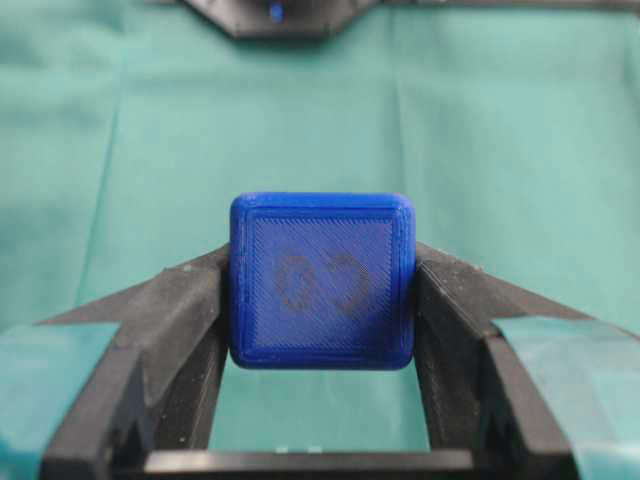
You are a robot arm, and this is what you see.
nearest pick (the spot at pixel (x=410, y=337), the spot at pixel (x=208, y=101))	the spot at pixel (x=410, y=337)
the spot at pixel (x=24, y=136) depth from viewpoint	0.511 m
viewer distance to the spot at pixel (x=119, y=139)	0.511 m
depth reading for the spot at pixel (x=297, y=175)	0.499 m
the spot at pixel (x=591, y=249) camera range	0.472 m
distance between the spot at pixel (x=297, y=175) and the spot at pixel (x=119, y=139)	0.147 m
